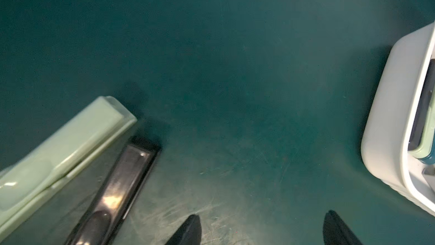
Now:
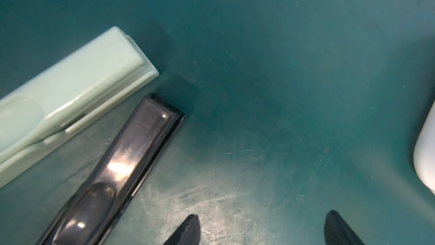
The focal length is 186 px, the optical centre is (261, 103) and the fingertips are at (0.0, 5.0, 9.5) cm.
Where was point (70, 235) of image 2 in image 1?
out of view
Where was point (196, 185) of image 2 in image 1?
[176, 203]
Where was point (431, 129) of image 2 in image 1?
[370, 129]
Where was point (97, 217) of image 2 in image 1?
[97, 238]
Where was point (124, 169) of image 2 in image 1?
[115, 198]
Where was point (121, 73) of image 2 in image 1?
[108, 127]
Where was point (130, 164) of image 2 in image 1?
[119, 194]
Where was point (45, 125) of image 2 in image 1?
[53, 175]
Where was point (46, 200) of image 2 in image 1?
[53, 233]
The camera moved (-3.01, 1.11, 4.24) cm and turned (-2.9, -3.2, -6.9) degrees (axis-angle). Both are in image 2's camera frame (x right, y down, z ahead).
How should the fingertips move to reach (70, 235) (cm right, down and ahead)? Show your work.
Match in image 1: out of view, so can't triangulate
Estimated depth ≈ 9.4 cm
Right of the camera ≈ -9.7 cm
Down from the camera ≈ 6.3 cm
From the fingertips = (right, down, depth) - fingertips = (-9.7, 6.3, 9.4) - (0.0, 5.0, 9.5) = (-9.7, 1.3, -0.1) cm
Between the fingers? no
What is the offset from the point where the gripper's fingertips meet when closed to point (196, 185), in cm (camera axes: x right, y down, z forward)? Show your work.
Match in image 1: (176, 203)
Lens distortion: small
Without the rotation = (176, 203) rotated by (2.9, 3.2, 6.9) degrees = (180, 179)
Parallax in x = 180 - 196 = -16 px
Pixels from centre = 180 - 261 = -81 px
Depth = (focal length * move right - pixels from centre * move ahead) / parallax = (186 * (-3.01) - (-81) * 4.24) / (-16) = (-559.86 - (-343.44)) / (-16) = -216.42 / (-16) = 13.5 cm
Right of the camera ≈ -4.8 cm
Down from the camera ≈ 5.6 cm
From the fingertips = (right, down, depth) - fingertips = (-4.8, 5.6, 13.5) - (0.0, 5.0, 9.5) = (-4.8, 0.6, 4.0) cm
Between the fingers? no
